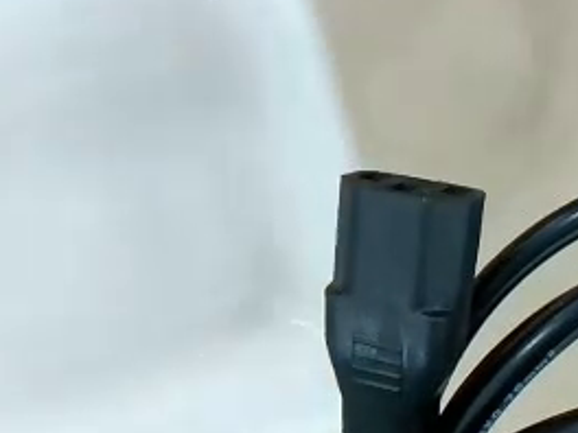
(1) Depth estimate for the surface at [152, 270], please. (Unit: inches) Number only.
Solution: 14.0
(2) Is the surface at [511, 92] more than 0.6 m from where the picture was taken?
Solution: Nope
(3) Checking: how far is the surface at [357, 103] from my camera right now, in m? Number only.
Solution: 0.360
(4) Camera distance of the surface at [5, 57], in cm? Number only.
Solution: 34.0
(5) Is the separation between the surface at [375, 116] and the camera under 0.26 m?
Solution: Nope
